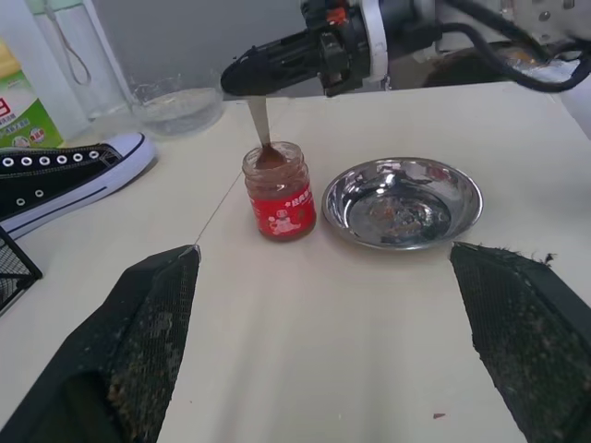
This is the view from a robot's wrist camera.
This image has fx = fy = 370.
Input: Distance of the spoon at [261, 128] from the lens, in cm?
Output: 30.2 centimetres
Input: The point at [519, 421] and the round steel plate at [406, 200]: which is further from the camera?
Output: The round steel plate at [406, 200]
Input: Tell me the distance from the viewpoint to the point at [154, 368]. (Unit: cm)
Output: 6.9 centimetres
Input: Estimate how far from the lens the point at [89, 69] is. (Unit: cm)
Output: 59.3 centimetres
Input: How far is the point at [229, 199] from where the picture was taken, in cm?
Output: 42.1 centimetres
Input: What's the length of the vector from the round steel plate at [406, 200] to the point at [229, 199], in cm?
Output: 19.6 centimetres
